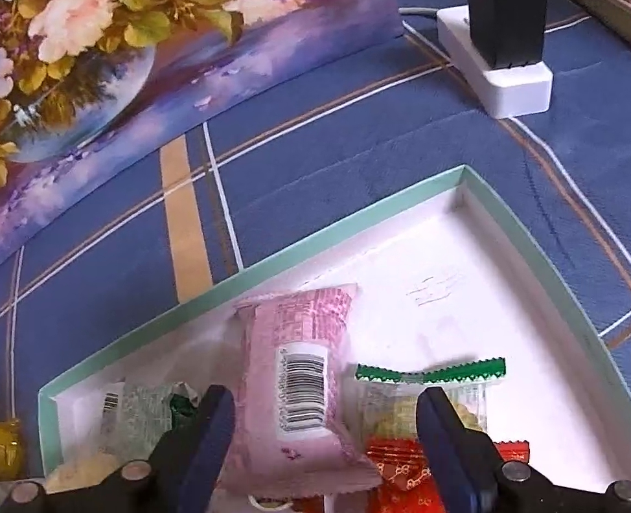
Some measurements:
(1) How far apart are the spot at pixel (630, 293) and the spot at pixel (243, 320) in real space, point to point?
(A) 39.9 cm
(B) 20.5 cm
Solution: B
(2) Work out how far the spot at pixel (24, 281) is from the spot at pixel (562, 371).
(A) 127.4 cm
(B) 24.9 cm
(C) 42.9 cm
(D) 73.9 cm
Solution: C
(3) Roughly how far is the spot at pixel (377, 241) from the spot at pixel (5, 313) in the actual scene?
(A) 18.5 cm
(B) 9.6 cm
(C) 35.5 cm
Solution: C
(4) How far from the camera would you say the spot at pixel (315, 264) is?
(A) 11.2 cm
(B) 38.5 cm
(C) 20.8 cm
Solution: C
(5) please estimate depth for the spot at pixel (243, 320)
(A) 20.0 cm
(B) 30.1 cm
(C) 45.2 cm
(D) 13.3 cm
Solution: A
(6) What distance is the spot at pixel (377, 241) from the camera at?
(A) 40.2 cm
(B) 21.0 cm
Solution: B
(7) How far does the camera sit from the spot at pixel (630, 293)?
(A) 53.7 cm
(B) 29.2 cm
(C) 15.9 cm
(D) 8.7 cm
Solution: C
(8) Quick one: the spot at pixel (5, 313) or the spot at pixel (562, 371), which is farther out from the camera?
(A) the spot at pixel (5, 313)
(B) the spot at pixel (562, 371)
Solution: A
